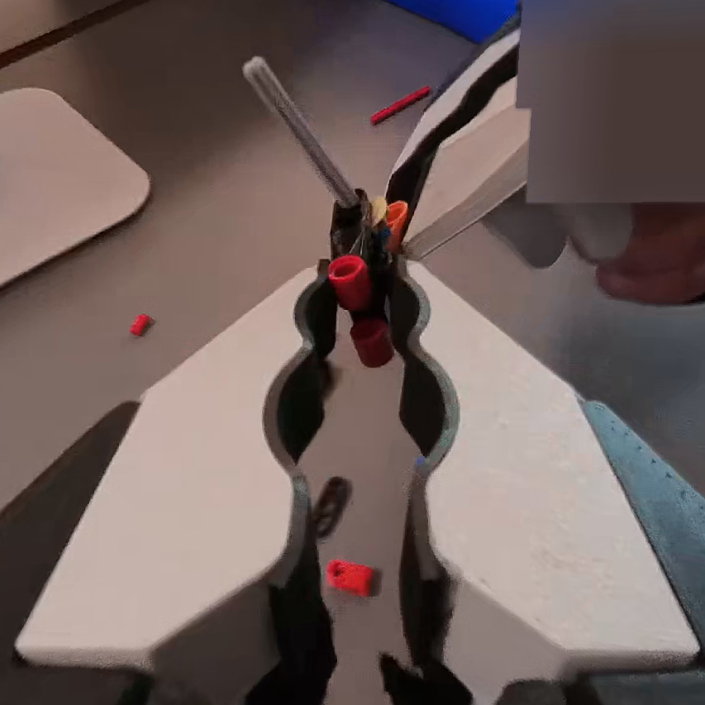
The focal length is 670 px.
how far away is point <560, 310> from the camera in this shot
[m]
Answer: Approx. 0.29 m.
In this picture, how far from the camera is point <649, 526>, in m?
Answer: Approx. 0.08 m.
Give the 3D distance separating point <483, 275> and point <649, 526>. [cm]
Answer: Approx. 24 cm.
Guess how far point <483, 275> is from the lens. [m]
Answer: Approx. 0.31 m.
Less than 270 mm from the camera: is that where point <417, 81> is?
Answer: Nope.
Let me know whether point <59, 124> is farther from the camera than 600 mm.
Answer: Nope.
